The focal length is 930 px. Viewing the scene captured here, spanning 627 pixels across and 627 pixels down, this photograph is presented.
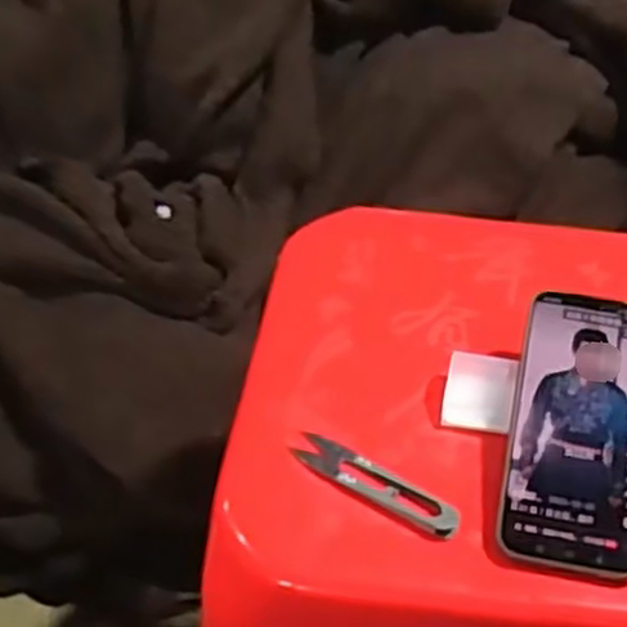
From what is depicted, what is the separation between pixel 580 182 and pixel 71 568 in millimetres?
729

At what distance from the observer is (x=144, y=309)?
884mm

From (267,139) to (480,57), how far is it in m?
0.254

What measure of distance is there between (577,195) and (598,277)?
0.557 m

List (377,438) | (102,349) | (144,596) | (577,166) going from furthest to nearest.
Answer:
(577,166) > (144,596) > (102,349) > (377,438)

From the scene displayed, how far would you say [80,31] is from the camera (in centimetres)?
98.9

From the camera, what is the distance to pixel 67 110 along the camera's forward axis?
0.990 metres

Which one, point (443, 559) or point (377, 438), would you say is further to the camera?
point (377, 438)

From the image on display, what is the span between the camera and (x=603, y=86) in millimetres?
1078

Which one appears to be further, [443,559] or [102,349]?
[102,349]

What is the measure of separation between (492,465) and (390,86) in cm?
62.7

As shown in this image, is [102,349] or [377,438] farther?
[102,349]

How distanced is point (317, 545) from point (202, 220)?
488mm

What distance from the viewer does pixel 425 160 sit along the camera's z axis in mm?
1000

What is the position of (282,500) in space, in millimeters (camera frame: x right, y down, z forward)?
(-16, 99, 495)

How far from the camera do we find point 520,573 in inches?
18.18

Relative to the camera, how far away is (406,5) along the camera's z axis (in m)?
1.042

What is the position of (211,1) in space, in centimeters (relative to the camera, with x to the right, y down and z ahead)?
(-10.2, -31.7, 97.4)

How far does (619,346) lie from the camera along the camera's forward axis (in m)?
0.515

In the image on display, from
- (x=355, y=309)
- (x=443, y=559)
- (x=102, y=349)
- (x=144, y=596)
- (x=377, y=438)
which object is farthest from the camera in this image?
(x=144, y=596)

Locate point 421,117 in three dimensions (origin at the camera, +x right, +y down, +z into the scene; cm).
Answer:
(11.7, -21.1, 100.9)

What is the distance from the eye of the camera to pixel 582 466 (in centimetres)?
48.2

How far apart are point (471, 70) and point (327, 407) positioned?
1.962 ft
